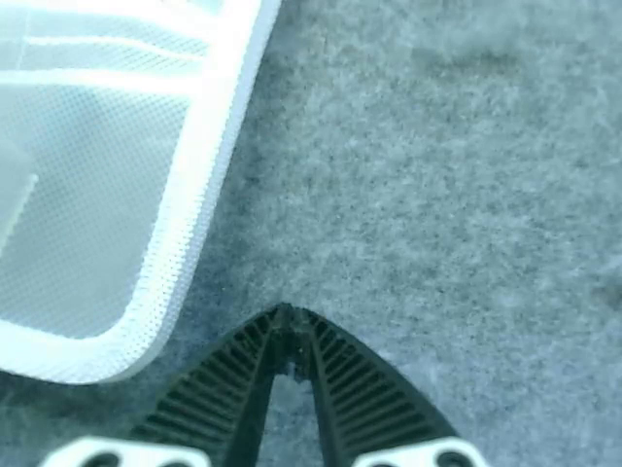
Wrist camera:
How far is it from the point at (138, 437) over to the point at (345, 172) in cm? Number only. 9.5
From this vantage point, how far off is the point at (66, 150) in cm? Number only. 15.0
For the point at (497, 108) and the point at (138, 437), which is farther from the camera? point at (497, 108)
how far is it the point at (497, 108) to the point at (400, 253)
Answer in cm. Number only. 5.7
